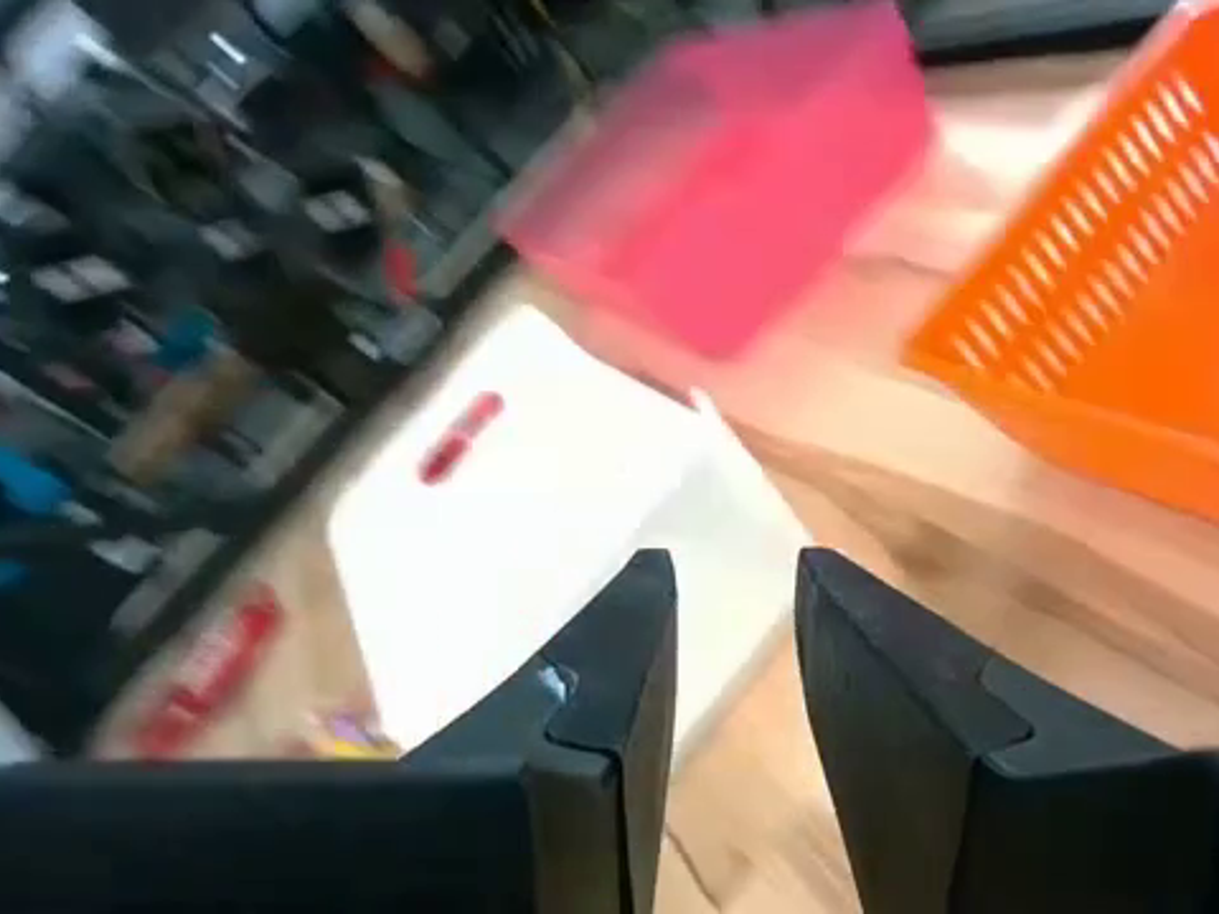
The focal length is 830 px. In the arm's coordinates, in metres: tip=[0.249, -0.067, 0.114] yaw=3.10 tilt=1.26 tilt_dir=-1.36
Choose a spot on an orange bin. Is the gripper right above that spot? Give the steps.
Orange bin: at (1215, 326)
Where the gripper would land: (1075, 881)
Offset right in the image ~ 0.088 m
Offset up in the image ~ 0.135 m
Image right, in the arm's axes = (cos(yaw), sin(yaw)) = (cos(3.10), sin(3.10)) = (-0.999, 0.042)
Image up, in the arm's axes = (-sin(yaw), cos(yaw)) = (-0.042, -0.999)
Move = offset right * image right + offset up * image up = 0.088 * (-0.999, 0.042) + 0.135 * (-0.042, -0.999) = (-0.094, -0.131) m
New position = tip + move = (0.249, -0.067) + (-0.094, -0.131) = (0.155, -0.198) m
Distance to move = sqrt((-0.094)**2 + (-0.131)**2) = 0.161 m
Lined up (within 0.02 m)? 0.161 >= 0.02, so no
